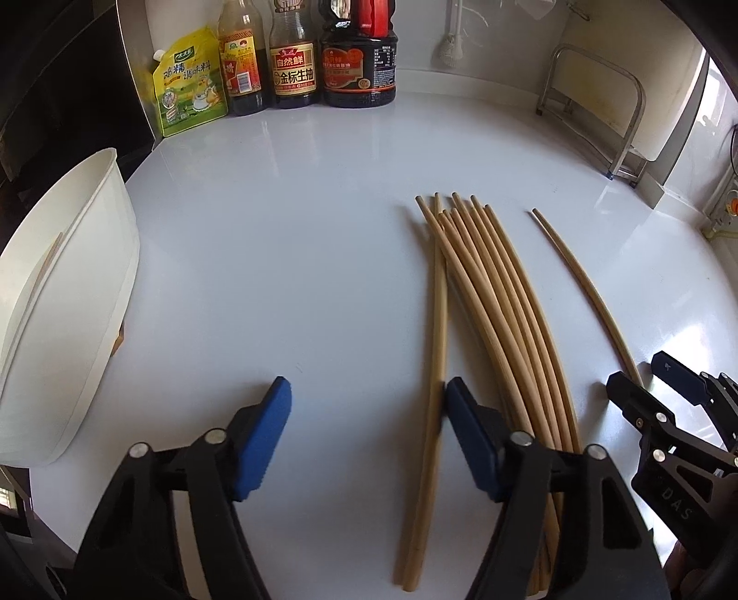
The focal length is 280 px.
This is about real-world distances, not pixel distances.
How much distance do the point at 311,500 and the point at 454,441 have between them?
0.068 m

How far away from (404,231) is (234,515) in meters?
0.171

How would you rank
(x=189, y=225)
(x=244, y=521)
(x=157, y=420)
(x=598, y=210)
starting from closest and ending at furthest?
(x=244, y=521) → (x=157, y=420) → (x=189, y=225) → (x=598, y=210)

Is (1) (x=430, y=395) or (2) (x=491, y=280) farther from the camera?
(2) (x=491, y=280)

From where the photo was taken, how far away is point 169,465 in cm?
6.0

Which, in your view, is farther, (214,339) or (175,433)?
(214,339)

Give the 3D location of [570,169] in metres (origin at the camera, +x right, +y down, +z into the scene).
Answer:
(0.250, -0.174, 0.250)

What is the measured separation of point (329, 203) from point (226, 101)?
0.332m

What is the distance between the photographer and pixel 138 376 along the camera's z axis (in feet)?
0.401

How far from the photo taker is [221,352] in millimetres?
133

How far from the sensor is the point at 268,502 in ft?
0.317

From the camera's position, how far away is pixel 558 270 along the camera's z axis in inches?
6.44

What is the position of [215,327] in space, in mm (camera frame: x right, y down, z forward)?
(-85, 10, 140)

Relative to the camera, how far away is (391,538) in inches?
3.53

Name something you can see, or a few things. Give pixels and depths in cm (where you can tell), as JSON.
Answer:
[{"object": "loose chopstick", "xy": [436, 369], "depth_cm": 12.7}, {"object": "white holder", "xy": [92, 277]}]

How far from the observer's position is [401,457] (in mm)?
109

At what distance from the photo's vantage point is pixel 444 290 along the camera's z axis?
0.150 m

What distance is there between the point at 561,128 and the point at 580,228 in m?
0.313
